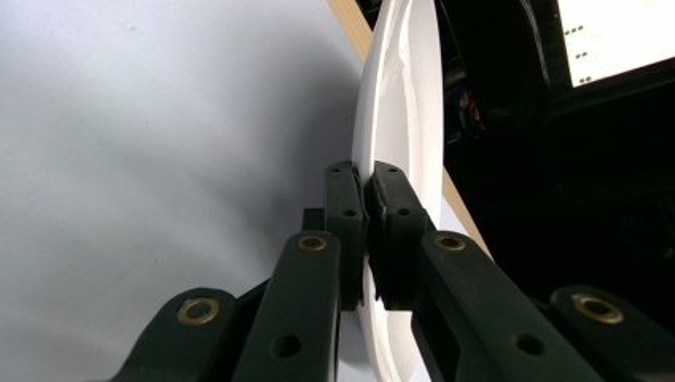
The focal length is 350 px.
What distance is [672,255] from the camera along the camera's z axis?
1.051m

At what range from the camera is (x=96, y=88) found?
9.1 cm

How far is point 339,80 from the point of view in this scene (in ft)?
0.677

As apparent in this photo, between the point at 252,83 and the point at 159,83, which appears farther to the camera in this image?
the point at 252,83

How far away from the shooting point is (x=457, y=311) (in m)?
0.057

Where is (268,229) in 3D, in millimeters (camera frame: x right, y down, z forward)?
(-26, 15, 134)

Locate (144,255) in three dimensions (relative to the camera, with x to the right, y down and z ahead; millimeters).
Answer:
(-52, 18, 94)

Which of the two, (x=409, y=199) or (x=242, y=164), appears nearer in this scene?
(x=409, y=199)

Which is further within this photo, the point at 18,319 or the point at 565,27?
the point at 565,27

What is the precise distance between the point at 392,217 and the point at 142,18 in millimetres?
98

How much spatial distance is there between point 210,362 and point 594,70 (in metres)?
1.696

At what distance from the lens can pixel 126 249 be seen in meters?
0.090

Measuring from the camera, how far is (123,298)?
0.286 feet

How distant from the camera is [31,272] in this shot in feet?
0.241

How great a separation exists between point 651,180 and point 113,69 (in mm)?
1468

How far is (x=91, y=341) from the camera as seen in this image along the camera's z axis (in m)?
0.080

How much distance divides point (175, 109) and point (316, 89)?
86mm
